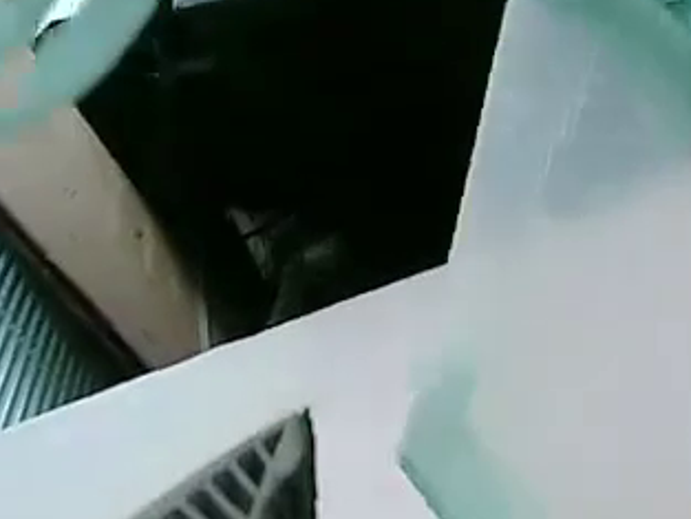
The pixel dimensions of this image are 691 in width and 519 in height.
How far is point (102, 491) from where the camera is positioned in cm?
52.6

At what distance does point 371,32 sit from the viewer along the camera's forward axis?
0.705 meters

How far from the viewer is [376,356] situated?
53.4 cm

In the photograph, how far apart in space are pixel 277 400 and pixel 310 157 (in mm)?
316

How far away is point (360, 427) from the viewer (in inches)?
19.39

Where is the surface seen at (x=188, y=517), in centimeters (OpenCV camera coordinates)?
(-1.6, 2.7, 10.4)

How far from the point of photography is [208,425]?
0.539 meters

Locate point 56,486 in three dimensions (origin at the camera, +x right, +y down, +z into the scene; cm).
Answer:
(-15.6, 12.3, 54.5)

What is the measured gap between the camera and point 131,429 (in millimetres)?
564

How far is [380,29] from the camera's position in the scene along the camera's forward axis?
0.703m

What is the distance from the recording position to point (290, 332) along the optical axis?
0.582m

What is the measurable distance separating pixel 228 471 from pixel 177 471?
42.0cm

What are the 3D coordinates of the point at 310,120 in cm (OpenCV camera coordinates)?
(-2.7, -10.8, 77.5)

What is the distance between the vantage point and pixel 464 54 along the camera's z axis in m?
0.716
